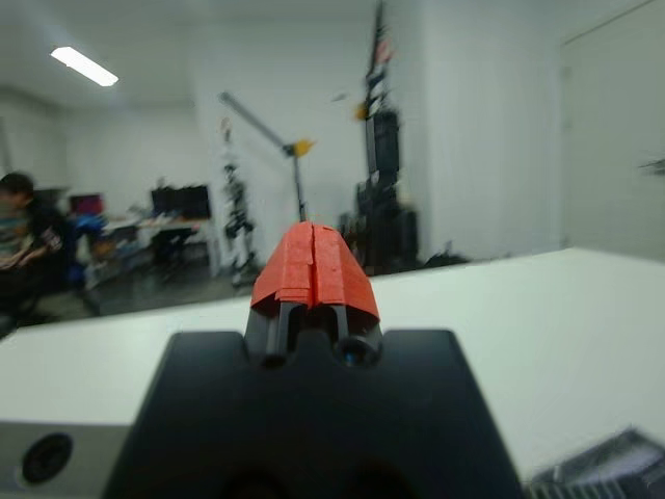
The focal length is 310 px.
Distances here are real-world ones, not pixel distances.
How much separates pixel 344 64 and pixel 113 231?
2.663m

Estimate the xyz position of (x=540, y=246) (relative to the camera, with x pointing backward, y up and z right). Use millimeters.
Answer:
(-2945, 140, 2155)

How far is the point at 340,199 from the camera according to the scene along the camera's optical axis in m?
3.250

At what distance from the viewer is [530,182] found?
2832mm

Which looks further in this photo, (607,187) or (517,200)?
(517,200)

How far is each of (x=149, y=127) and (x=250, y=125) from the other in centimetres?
141.9

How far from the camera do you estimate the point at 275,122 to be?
9.927 feet

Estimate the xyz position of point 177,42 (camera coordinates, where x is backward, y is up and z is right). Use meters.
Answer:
(-2.881, 2.039, -1.260)

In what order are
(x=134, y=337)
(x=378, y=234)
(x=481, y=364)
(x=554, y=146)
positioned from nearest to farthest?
1. (x=481, y=364)
2. (x=134, y=337)
3. (x=378, y=234)
4. (x=554, y=146)

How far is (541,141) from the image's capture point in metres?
2.760

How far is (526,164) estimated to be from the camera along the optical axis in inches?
110.20

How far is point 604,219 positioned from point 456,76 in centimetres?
165.9

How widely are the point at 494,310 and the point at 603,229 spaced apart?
279.8 cm

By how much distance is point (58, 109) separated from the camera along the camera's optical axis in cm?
345.7

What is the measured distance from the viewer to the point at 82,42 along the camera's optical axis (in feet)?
8.710

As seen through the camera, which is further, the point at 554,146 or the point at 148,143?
the point at 148,143

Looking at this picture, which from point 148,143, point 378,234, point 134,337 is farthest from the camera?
point 148,143

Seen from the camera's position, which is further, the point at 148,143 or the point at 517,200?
the point at 148,143

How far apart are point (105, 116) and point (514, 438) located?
14.687 ft

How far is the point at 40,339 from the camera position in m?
0.487

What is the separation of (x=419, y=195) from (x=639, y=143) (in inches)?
61.55

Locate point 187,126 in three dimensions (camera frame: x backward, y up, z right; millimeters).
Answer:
(-3599, 1559, -1443)

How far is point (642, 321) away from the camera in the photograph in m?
0.454
